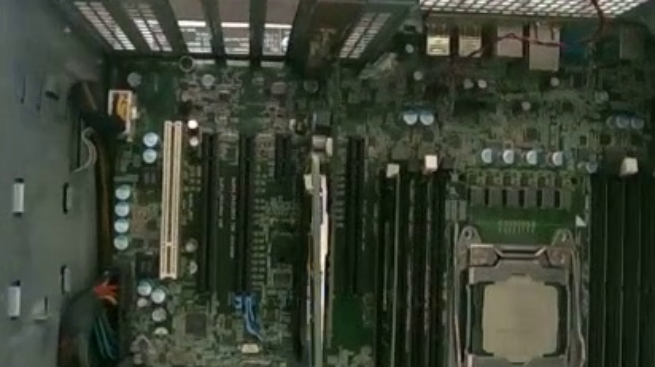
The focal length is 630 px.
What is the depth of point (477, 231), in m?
0.36
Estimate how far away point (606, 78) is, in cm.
36.7
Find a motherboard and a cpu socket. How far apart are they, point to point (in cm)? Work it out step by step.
Motherboard: pixel (404, 247), depth ≈ 35.8 cm
Cpu socket: pixel (514, 312), depth ≈ 35.5 cm
Offset across the image ≈ 7.2 cm
Depth offset = 35.8 - 35.5 = 0.3 cm
Straight-line distance = √(offset across the image² + depth offset²) = √(7.2² + 0.3²) = 7.2 cm
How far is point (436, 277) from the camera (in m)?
0.36
